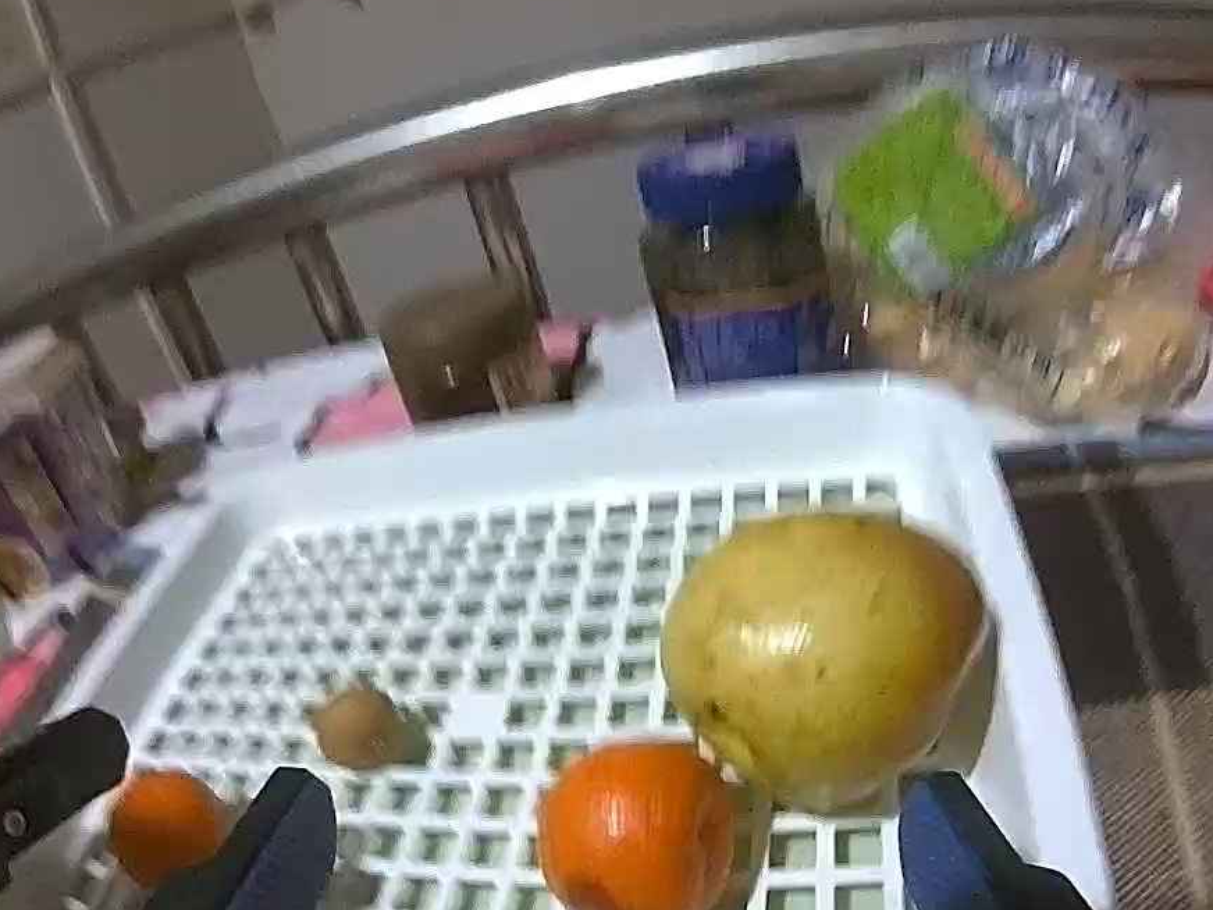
If a function returns true when its first argument is nearer the camera, does `check(the jar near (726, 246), the smooth yellow pear)` return true?
(A) yes
(B) no
=> B
When a scanner sweeps this picture from top to bottom, does it reach the jar later than the smooth yellow pear?
(A) yes
(B) no
=> B
Does reaching the jar with the camera take a longer move than reaching the smooth yellow pear?
(A) yes
(B) no
=> A
Suppose the smooth yellow pear gets flicked horizontally so it crosses the whole picture before leaving. Does it go left or right?
(A) right
(B) left
=> B
